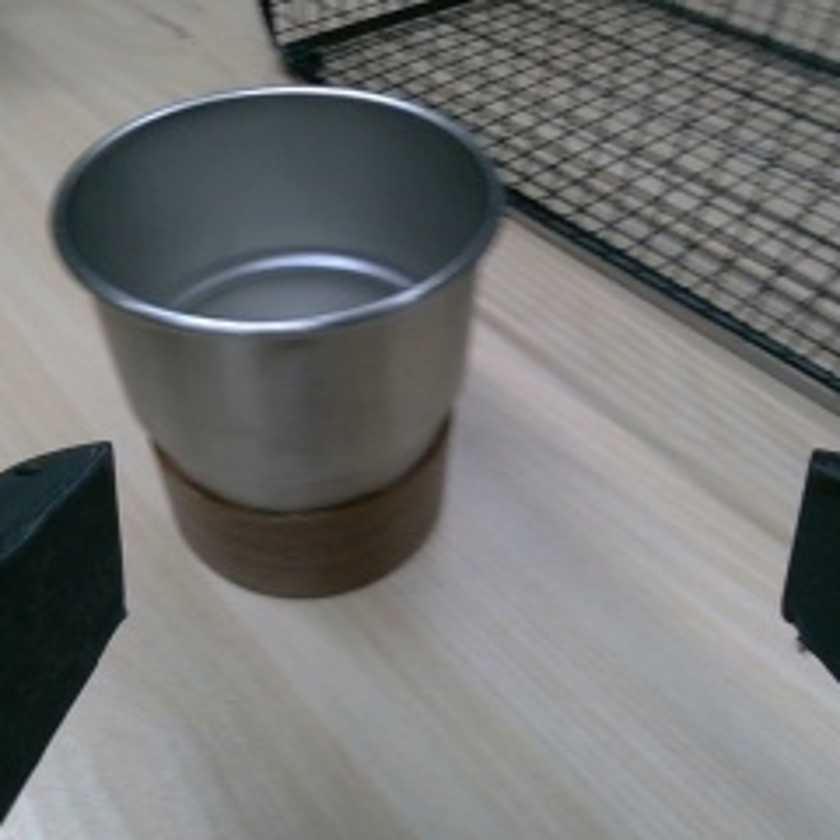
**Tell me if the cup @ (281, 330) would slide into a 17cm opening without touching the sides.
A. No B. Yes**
B.

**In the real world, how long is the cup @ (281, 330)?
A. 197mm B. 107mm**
B.

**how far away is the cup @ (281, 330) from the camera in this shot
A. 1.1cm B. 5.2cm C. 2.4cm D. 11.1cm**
D.

